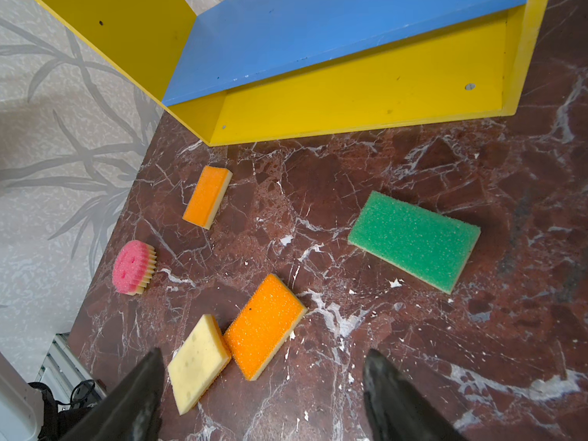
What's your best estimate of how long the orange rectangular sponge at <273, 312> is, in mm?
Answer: approximately 117 mm
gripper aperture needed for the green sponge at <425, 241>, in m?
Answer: approximately 0.067 m
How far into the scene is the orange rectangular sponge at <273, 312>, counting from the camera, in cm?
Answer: approximately 35.0 cm
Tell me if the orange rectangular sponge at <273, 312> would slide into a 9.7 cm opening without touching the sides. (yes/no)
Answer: yes
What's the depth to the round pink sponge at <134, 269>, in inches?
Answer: approximately 21.0 in
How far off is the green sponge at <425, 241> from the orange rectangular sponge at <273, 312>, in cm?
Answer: approximately 20.0 cm
